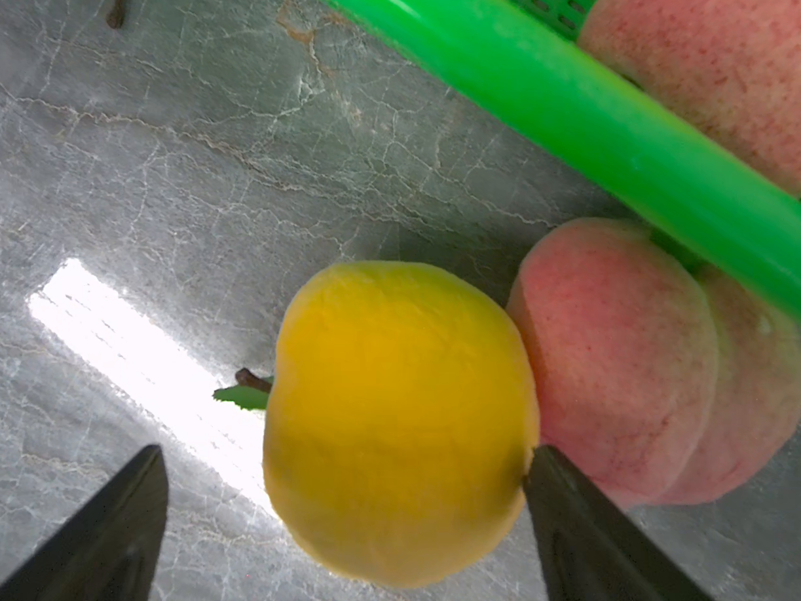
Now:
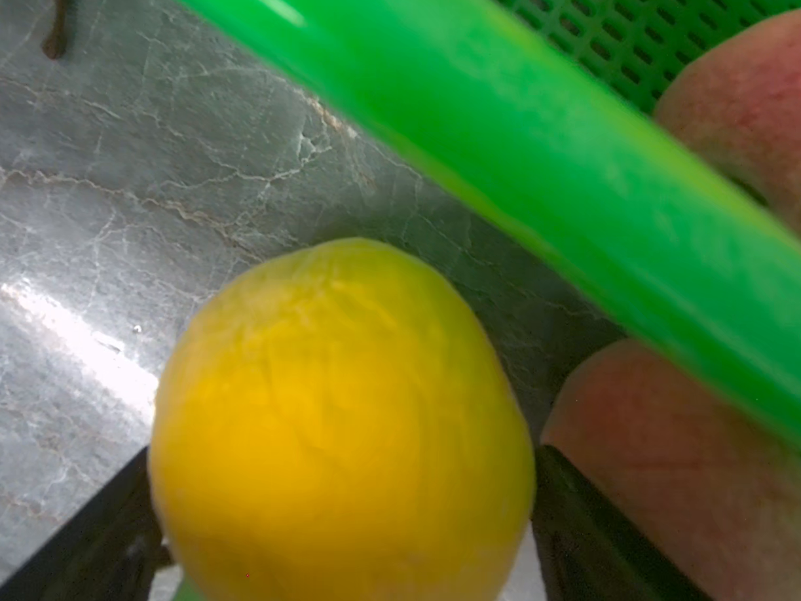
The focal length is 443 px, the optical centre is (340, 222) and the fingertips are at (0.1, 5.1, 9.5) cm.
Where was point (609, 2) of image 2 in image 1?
out of view
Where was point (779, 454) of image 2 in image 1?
[664, 261]
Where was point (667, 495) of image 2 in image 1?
[589, 307]
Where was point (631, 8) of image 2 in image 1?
out of view
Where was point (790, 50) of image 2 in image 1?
out of view
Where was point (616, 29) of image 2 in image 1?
out of view
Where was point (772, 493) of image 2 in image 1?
[659, 286]
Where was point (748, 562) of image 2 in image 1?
[648, 337]
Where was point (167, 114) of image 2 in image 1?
[198, 67]
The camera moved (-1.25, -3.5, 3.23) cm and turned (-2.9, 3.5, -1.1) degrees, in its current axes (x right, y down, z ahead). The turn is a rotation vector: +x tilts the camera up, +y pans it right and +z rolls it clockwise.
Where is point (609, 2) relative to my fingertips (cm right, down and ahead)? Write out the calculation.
In image 1: out of view, so can't triangulate
Depth by eye ≈ 13.4 cm
Right of the camera ≈ 8.1 cm
Down from the camera ≈ -6.2 cm
Offset = (right, down, depth) - fingertips = (8.1, -6.2, 13.4) - (0.1, 5.1, 9.5) = (8.0, -11.3, 3.9) cm
If I closed now, would that point be between the fingertips? no
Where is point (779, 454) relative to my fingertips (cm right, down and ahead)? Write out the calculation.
In image 1: (664, 261)
Lens distortion: small
Without the rotation = (664, 261) rotated by (2.9, -3.5, 1.1) degrees = (623, 243)
Disparity in y = 243 - 454 = -211 px
Pixels from centre = 243 - 222 = 21 px
Depth = (focal length * move down - pixels from centre * move ahead) / disparity = (443 * (-3.5) - 21 * 3.23) / (-211) = (-1550.5 - 67.83) / (-211) = -1618.33 / (-211) = 7.7 cm
Right of the camera ≈ 7.6 cm
Down from the camera ≈ 3.8 cm
Offset = (right, down, depth) - fingertips = (7.6, 3.8, 7.7) - (0.1, 5.1, 9.5) = (7.5, -1.3, -1.8) cm
If I closed now, would that point be between the fingertips? no
